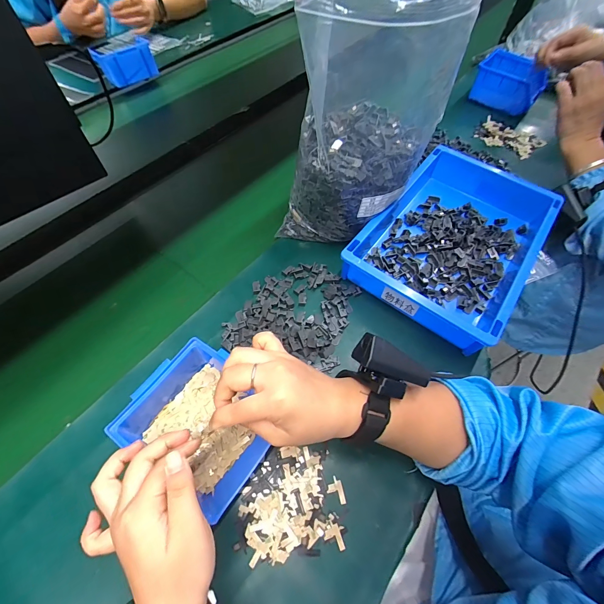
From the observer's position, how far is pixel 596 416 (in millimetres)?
284

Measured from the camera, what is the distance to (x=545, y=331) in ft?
2.306

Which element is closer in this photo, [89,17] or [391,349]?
[391,349]

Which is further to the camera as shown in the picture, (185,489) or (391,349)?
(391,349)

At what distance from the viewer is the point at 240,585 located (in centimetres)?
28.4

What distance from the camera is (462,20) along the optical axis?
0.316 metres

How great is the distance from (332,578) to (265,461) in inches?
4.72

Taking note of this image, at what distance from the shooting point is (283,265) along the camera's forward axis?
476 mm

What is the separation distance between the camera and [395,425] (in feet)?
0.949

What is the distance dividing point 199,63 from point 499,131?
2.555 feet

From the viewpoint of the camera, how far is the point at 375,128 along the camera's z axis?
0.408m

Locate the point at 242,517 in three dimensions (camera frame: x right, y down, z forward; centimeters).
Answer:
(-6.0, 21.8, 30.9)

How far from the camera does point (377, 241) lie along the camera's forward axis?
18.97 inches

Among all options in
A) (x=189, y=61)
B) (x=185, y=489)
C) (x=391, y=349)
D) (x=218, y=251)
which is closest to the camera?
(x=185, y=489)

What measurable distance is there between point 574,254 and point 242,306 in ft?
1.866

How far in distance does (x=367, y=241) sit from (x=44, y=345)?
472 millimetres

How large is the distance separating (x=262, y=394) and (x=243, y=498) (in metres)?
0.155

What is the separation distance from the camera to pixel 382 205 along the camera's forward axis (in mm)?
418

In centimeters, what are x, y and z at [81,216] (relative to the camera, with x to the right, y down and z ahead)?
(-39.5, -15.3, 54.7)

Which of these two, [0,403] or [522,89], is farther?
[522,89]

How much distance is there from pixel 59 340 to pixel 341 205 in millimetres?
415

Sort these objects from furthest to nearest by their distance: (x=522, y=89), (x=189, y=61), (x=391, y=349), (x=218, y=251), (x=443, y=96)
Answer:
1. (x=189, y=61)
2. (x=522, y=89)
3. (x=218, y=251)
4. (x=443, y=96)
5. (x=391, y=349)

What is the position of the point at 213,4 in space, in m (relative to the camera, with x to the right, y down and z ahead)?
(-0.331, -1.117, 1.146)
